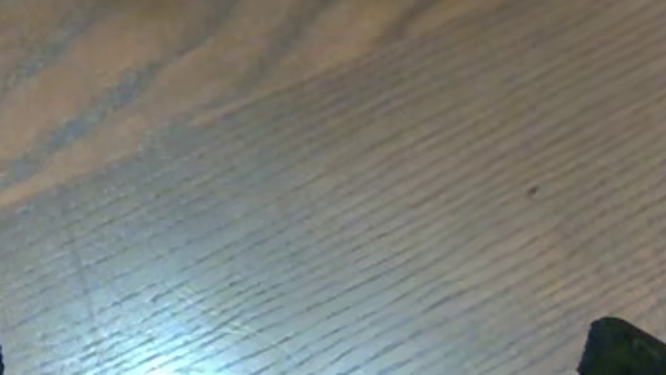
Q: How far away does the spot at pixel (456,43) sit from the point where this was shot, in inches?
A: 7.9 in.
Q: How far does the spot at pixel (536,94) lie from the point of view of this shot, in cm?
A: 20.8 cm.
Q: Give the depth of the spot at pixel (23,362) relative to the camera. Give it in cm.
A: 20.4 cm.
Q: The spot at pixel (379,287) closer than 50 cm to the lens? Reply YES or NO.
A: YES.
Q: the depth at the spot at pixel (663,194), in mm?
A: 220 mm.
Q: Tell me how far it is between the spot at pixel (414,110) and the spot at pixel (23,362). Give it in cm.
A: 15.4 cm.
